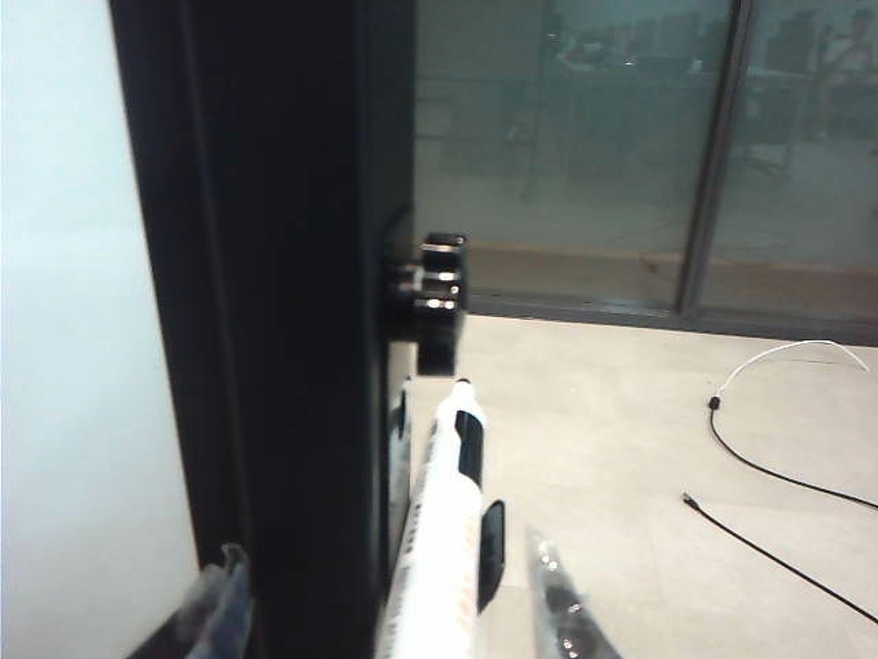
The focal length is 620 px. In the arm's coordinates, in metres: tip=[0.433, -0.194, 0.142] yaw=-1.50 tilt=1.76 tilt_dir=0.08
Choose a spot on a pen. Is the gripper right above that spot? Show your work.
Pen: at (442, 551)
Spot straight below the gripper: (388, 570)
Error right in the picture ≈ 0.008 m
Error up in the picture ≈ 0.010 m
Picture right, in the arm's axes = (cos(yaw), sin(yaw)) = (cos(-1.50), sin(-1.50)) = (0.071, -0.997)
Picture up, in the arm's axes = (-sin(yaw), cos(yaw)) = (0.997, 0.071)
Move = error right · picture right + error up · picture up = 0.008 · (0.071, -0.997) + 0.010 · (0.997, 0.071) = (0.011, -0.007) m
Target = tip + move = (0.433, -0.194) + (0.011, -0.007) = (0.444, -0.201) m
Length of the move = √(0.011² + (-0.007)²) = 0.013 m
Lined up (within 0.02 m)? 0.013 < 0.02, so yes
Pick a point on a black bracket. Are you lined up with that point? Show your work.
Black bracket: at (432, 294)
Spot straight below the gripper: (388, 570)
Error right in the picture ≈ 0.005 m
Error up in the picture ≈ 0.008 m
Picture right, in the arm's axes = (cos(yaw), sin(yaw)) = (cos(-1.50), sin(-1.50)) = (0.071, -0.997)
Picture up, in the arm's axes = (-sin(yaw), cos(yaw)) = (0.997, 0.071)
Move = error right · picture right + error up · picture up = 0.005 · (0.071, -0.997) + 0.008 · (0.997, 0.071) = (0.008, -0.004) m
Target = tip + move = (0.433, -0.194) + (0.008, -0.004) = (0.441, -0.198) m
Length of the move = √(0.008² + (-0.004)²) = 0.009 m
Lined up (within 0.02 m)? 0.009 < 0.02, so yes
